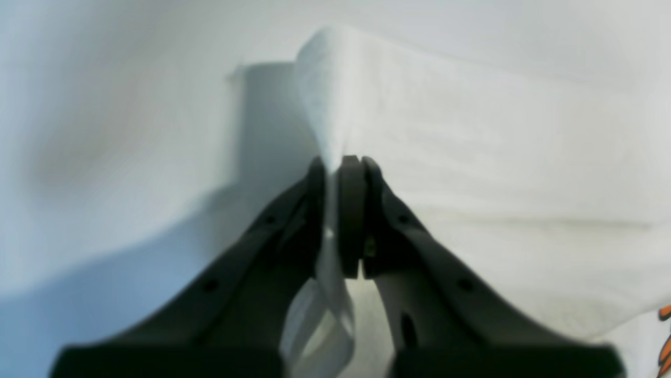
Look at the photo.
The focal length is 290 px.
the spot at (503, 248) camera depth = 5.9 inches
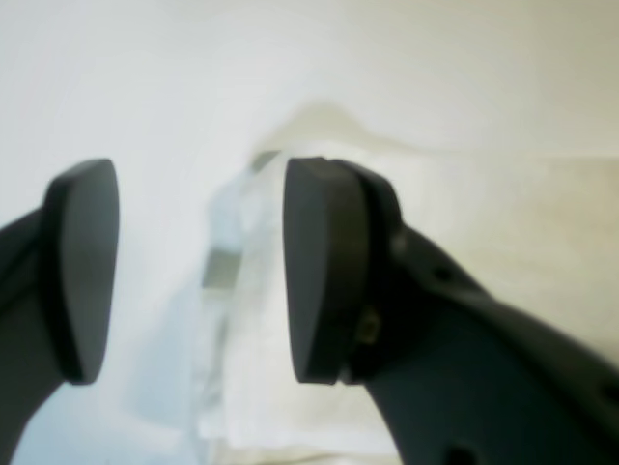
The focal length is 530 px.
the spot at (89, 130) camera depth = 8.1 inches
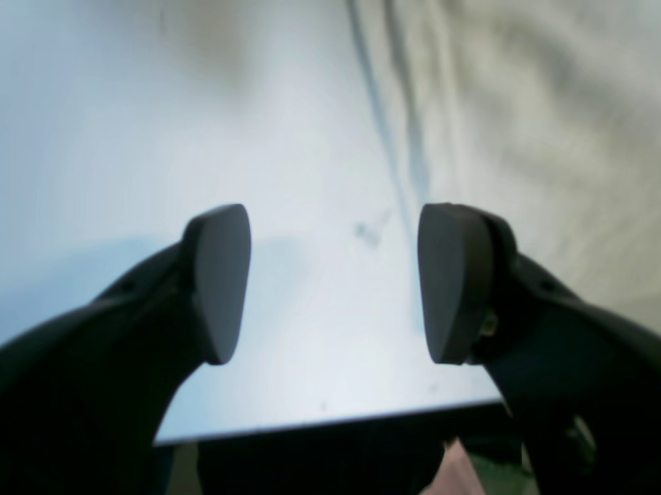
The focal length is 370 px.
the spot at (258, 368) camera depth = 7.3 inches
